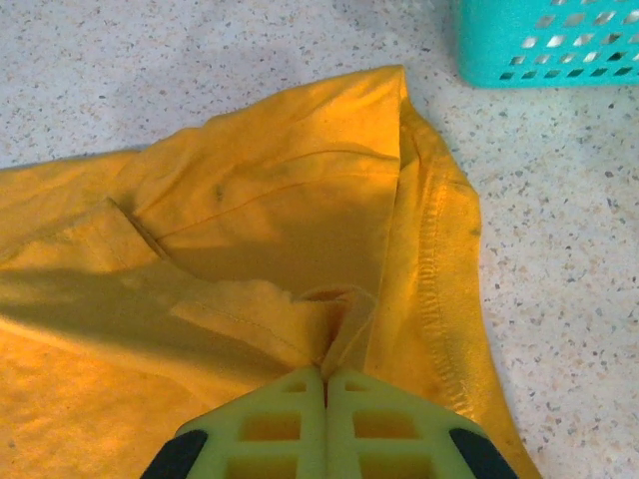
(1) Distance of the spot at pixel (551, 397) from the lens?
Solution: Approximately 16.4cm
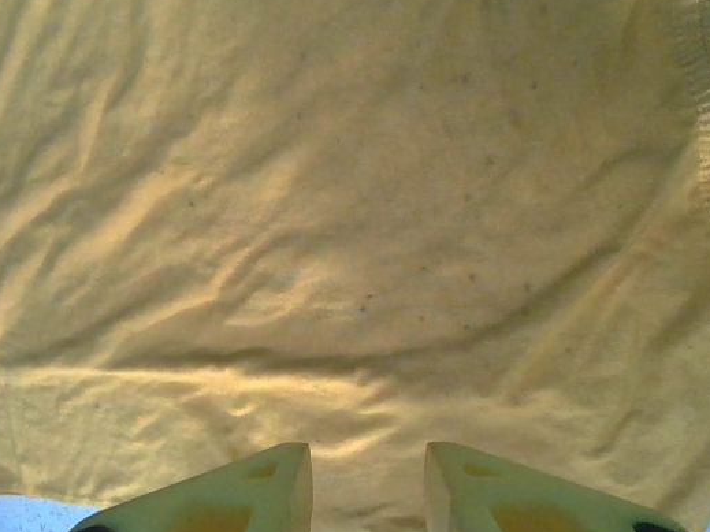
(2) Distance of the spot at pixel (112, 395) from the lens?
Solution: Approximately 31.9cm
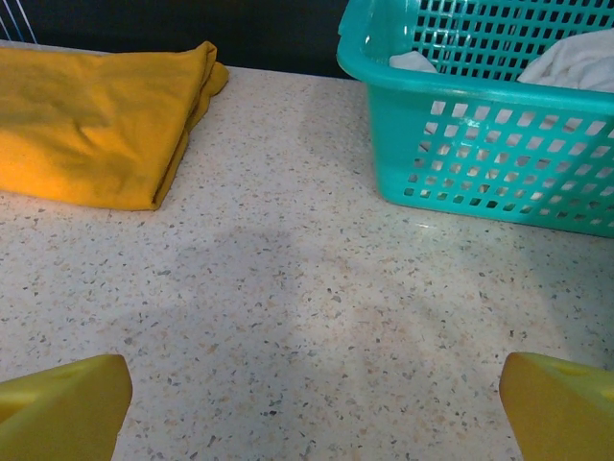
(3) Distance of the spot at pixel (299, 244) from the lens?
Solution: Approximately 23.7cm
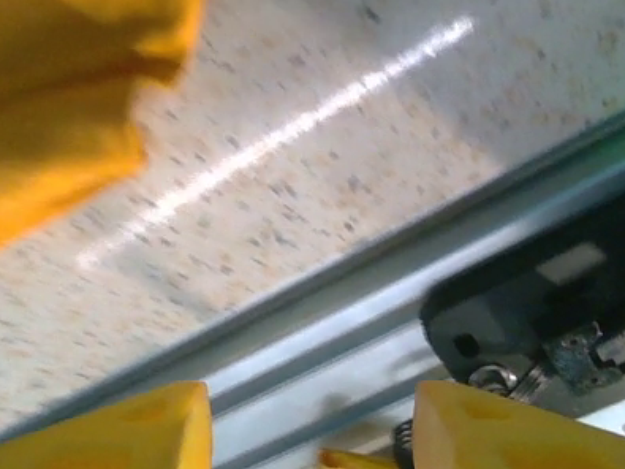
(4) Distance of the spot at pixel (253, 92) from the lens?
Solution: Approximately 15.7cm
